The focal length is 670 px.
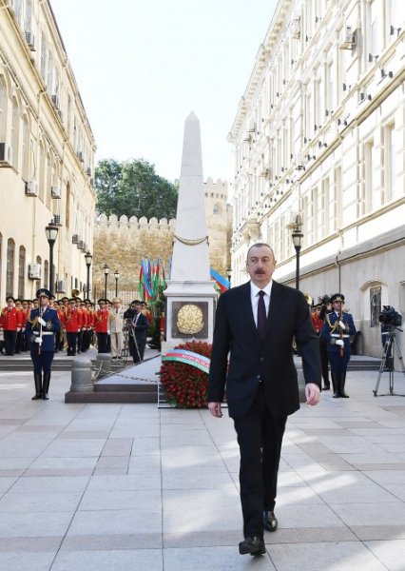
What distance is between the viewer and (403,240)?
59.4 ft

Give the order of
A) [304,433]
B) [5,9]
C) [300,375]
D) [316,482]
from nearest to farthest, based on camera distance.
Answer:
[316,482] < [304,433] < [300,375] < [5,9]

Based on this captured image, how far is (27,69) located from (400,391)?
64.9 ft

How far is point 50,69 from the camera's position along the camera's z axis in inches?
1308

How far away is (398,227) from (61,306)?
40.0 feet

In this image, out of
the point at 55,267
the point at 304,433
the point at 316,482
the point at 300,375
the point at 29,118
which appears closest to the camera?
the point at 316,482

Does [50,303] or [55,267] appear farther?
[55,267]

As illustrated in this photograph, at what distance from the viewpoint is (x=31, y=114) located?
90.8 ft

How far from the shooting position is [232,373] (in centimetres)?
443

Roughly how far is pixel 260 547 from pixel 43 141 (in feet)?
96.1

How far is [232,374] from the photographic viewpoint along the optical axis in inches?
174

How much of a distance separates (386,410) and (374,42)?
15296 millimetres

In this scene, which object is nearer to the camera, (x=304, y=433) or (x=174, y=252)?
(x=304, y=433)

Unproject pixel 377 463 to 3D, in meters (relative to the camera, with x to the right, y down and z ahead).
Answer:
(1.80, 1.83, 6.85)

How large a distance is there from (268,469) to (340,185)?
22566 millimetres

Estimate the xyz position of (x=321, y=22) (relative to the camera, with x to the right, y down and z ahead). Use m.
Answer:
(4.99, -11.00, 27.86)

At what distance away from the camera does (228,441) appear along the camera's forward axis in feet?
26.8

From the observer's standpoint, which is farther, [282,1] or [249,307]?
[282,1]

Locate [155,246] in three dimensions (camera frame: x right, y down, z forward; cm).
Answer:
(-475, -398, 6719)

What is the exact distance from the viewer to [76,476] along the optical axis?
6.29 meters

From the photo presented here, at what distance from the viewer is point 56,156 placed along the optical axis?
1361 inches

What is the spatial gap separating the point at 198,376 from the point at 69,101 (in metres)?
32.6

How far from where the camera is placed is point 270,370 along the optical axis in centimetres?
435
